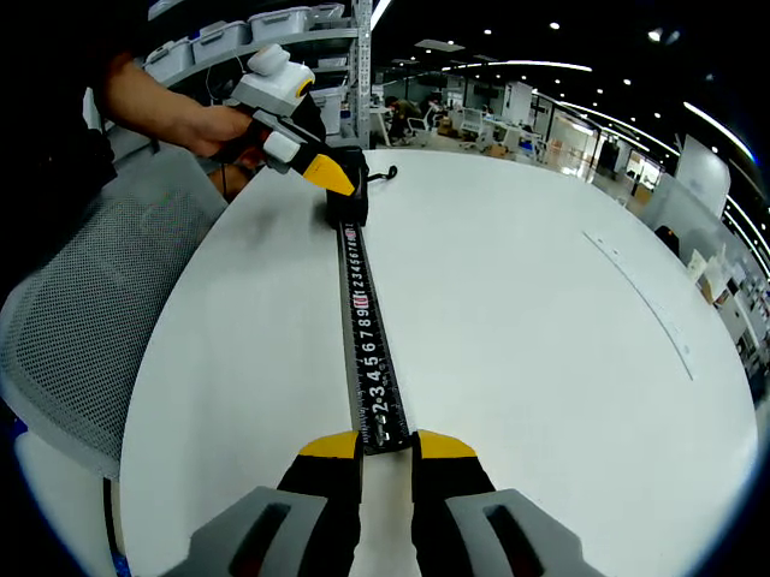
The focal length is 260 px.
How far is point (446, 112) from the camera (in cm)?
381.4
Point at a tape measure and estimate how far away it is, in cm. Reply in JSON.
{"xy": [383, 426], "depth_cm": 11.6}
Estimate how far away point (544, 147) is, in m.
3.547
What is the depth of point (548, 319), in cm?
18.5
